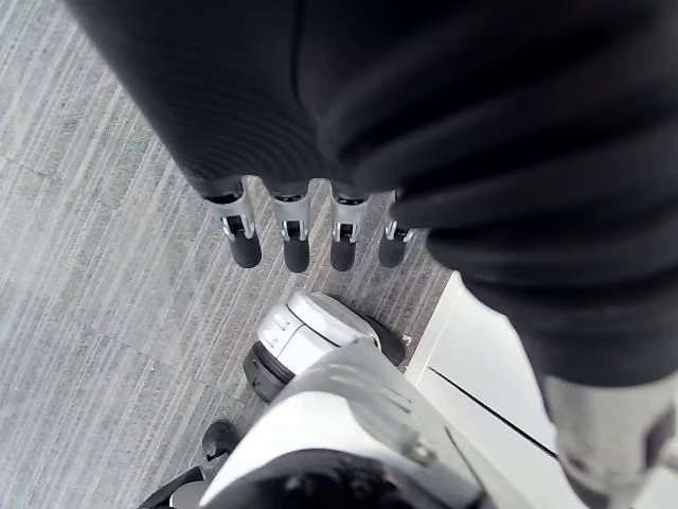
farther from lens, point 424,373 or point 152,451 ... point 152,451
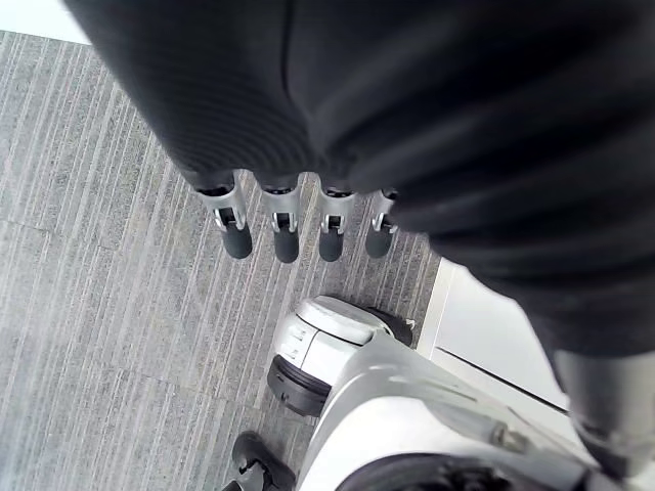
farther from lens, point 60,190 or point 494,283 ... point 60,190
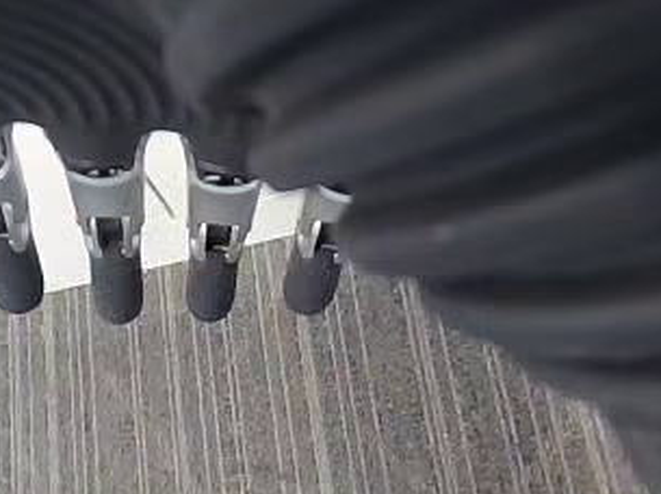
farther from lens, point 202,427 or point 313,183 ... point 202,427
